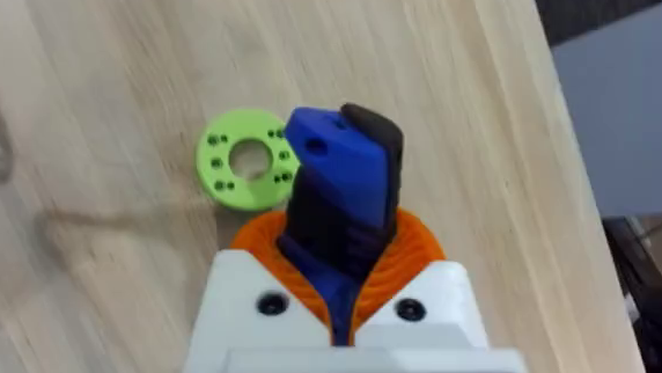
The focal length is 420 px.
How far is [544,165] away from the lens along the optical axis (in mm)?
512

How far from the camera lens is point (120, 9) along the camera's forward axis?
0.346 meters

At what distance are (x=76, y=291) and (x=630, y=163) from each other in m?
1.595

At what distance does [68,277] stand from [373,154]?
0.296 m

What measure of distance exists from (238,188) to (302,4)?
187 millimetres

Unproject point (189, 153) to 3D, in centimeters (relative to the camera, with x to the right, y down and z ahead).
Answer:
(-12.2, -2.8, 36.4)

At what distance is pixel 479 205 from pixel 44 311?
1.386 feet

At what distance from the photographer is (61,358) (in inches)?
12.99

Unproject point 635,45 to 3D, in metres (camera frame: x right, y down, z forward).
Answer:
(0.956, -0.442, 1.320)

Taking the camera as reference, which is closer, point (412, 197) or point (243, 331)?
point (243, 331)

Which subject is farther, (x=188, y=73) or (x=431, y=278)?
(x=188, y=73)

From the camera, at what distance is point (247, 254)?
155 mm

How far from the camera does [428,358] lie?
10.8 centimetres

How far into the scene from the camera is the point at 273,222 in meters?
0.175

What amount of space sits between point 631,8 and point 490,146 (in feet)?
7.409

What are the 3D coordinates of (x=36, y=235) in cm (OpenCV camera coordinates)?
(-22.5, 3.8, 32.4)

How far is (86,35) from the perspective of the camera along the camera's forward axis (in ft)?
1.104

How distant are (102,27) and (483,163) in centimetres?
39.5

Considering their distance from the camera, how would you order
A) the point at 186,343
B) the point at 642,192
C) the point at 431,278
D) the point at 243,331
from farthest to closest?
the point at 642,192 > the point at 186,343 > the point at 431,278 > the point at 243,331

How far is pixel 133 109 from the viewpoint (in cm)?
34.8

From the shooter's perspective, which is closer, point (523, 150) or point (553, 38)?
point (523, 150)

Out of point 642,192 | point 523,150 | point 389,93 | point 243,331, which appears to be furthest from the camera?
point 642,192

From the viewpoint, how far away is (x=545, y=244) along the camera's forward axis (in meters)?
0.514
